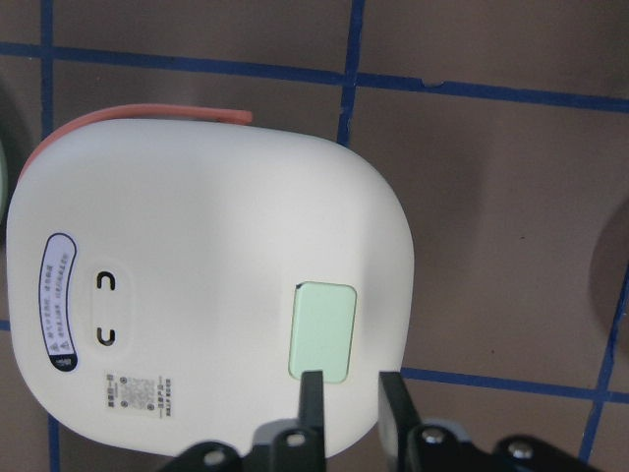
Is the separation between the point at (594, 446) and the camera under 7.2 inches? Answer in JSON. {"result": false}
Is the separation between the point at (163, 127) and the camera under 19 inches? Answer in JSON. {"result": true}
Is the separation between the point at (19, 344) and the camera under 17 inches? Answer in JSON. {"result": true}
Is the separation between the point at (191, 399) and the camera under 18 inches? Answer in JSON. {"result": true}
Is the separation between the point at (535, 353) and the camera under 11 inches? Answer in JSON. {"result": false}
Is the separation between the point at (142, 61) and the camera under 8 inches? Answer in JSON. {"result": false}
